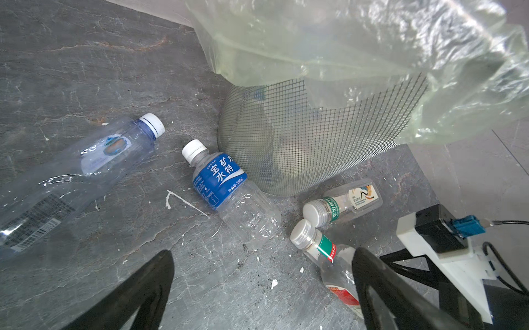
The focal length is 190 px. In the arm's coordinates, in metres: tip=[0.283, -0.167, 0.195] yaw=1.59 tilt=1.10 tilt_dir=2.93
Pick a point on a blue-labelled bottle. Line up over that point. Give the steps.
Blue-labelled bottle: at (232, 194)
Where the gripper would land: (204, 278)
Offset right in the picture ~ 0.012 m
Offset up in the picture ~ 0.084 m
Picture right, in the arm's axes = (cos(yaw), sin(yaw)) = (cos(1.59), sin(1.59)) = (-0.019, 1.000)
Picture up, in the arm's axes = (-sin(yaw), cos(yaw)) = (-1.000, -0.019)
Move = offset right * picture right + offset up * picture up = 0.012 * (-0.019, 1.000) + 0.084 * (-1.000, -0.019) = (-0.084, 0.010) m
Target = tip + move = (0.283, -0.167) + (-0.084, 0.010) = (0.199, -0.157) m
Length of the move = sqrt((-0.084)**2 + 0.010**2) = 0.085 m
Lined up before the move (within 0.02 m)? 0.085 >= 0.02, so no
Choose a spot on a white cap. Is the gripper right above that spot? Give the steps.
White cap: at (149, 118)
Where the gripper would land: (204, 278)
Offset right in the picture ~ -0.107 m
Offset up in the picture ~ 0.171 m
Picture right, in the arm's axes = (cos(yaw), sin(yaw)) = (cos(1.59), sin(1.59)) = (-0.019, 1.000)
Picture up, in the arm's axes = (-sin(yaw), cos(yaw)) = (-1.000, -0.019)
Move = offset right * picture right + offset up * picture up = -0.107 * (-0.019, 1.000) + 0.171 * (-1.000, -0.019) = (-0.169, -0.110) m
Target = tip + move = (0.283, -0.167) + (-0.169, -0.110) = (0.114, -0.277) m
Length of the move = sqrt((-0.169)**2 + (-0.110)**2) = 0.202 m
Lined up (within 0.02 m)? 0.202 >= 0.02, so no
